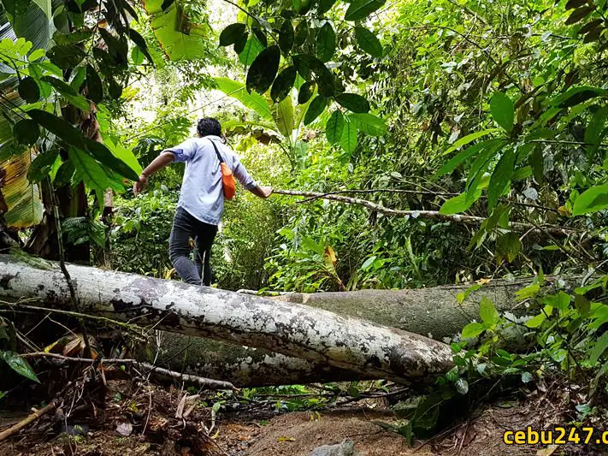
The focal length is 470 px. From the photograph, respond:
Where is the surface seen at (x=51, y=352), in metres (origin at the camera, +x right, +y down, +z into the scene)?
(-1.17, 0.57, 2.16)

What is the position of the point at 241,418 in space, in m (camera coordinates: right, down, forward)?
(-0.37, 1.14, 2.78)

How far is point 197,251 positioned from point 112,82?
9.76 ft

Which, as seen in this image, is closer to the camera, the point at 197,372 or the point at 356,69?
the point at 197,372

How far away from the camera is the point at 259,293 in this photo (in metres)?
3.45

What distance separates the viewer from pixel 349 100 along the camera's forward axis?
1.06 m

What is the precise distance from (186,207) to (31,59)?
2796mm

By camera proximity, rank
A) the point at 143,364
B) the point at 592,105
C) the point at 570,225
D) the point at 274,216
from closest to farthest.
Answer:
the point at 592,105 → the point at 143,364 → the point at 570,225 → the point at 274,216

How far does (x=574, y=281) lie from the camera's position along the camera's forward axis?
9.60 ft

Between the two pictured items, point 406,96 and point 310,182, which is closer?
point 406,96

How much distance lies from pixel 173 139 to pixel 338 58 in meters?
2.38

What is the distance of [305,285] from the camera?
195 inches

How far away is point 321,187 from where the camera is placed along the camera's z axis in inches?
185

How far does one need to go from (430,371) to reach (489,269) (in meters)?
1.75

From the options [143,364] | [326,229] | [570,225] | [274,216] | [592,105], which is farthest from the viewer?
[274,216]

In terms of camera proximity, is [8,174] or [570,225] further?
[570,225]

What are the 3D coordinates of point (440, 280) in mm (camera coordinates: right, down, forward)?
(1213, 462, 4115)

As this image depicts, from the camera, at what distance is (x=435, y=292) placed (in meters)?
3.21

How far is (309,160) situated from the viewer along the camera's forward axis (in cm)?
723

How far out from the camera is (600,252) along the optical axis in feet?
9.66

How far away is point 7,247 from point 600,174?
136 inches

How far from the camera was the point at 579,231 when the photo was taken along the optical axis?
2505 millimetres

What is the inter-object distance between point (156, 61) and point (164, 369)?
7.57ft
